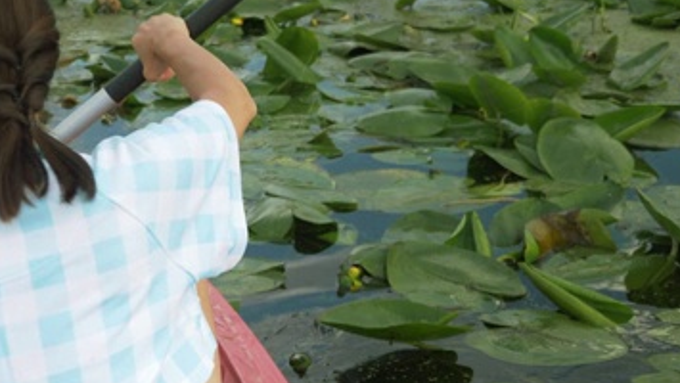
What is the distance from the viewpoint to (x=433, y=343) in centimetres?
200

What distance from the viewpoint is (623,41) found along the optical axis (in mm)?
3619

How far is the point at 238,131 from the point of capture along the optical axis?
1.25 meters

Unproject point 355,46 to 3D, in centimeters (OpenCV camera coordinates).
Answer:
(4, -38, 346)

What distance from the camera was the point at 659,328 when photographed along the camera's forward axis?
201 cm

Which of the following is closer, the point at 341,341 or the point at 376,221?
the point at 341,341

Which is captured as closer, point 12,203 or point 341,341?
point 12,203

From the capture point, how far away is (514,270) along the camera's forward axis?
212 cm

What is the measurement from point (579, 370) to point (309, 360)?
40 cm

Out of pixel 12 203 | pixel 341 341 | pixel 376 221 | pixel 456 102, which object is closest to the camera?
pixel 12 203

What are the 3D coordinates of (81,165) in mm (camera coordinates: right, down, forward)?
(-204, -20, 1039)

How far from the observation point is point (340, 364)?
1.97 meters

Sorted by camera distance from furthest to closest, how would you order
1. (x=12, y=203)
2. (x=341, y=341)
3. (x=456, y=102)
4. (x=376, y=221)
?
(x=456, y=102)
(x=376, y=221)
(x=341, y=341)
(x=12, y=203)

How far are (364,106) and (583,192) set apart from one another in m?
0.80

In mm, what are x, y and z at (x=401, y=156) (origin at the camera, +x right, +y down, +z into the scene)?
(126, -73, 2705)

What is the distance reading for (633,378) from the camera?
1.86 meters

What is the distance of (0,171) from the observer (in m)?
1.01

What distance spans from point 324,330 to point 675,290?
0.58m

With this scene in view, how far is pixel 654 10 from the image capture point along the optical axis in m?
3.73

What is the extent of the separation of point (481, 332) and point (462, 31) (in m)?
1.86

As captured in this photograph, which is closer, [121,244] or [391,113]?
[121,244]

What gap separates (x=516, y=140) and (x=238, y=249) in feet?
4.97

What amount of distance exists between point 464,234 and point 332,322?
0.39 metres
